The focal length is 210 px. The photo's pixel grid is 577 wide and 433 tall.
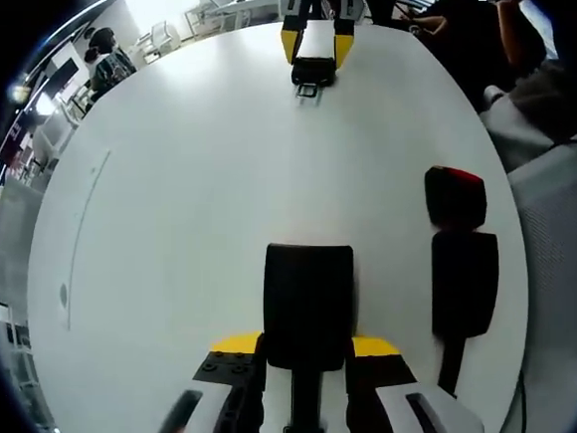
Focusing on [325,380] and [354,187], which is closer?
[325,380]

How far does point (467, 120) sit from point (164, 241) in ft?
1.227

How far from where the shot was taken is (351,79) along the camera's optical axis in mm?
221

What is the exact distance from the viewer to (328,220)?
0.153 meters

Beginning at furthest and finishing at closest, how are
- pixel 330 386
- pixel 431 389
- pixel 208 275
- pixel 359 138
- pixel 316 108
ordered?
pixel 316 108
pixel 359 138
pixel 208 275
pixel 330 386
pixel 431 389

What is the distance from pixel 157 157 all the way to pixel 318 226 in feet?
0.663

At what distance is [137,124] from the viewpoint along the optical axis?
10.01 inches

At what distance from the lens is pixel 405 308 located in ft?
0.397

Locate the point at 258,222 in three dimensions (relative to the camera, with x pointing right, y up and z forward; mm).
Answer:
(-23, -4, 159)

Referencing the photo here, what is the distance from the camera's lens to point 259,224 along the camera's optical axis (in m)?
0.159

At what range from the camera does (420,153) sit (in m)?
0.167

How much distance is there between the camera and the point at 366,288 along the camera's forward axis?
0.131m

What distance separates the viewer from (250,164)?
0.181 meters

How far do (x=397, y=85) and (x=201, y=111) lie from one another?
254mm

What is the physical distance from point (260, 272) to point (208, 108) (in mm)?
210

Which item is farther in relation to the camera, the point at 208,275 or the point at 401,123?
the point at 401,123

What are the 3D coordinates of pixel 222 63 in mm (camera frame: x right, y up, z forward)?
(-120, 270, 286)

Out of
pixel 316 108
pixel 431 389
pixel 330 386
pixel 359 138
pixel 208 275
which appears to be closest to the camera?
pixel 431 389

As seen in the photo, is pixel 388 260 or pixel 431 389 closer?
pixel 431 389

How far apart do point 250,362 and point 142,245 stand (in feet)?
0.539

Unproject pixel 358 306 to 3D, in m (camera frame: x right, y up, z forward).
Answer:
(0.047, -0.060, 0.127)

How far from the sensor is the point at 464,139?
16.9 centimetres

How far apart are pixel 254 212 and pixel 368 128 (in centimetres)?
13.4
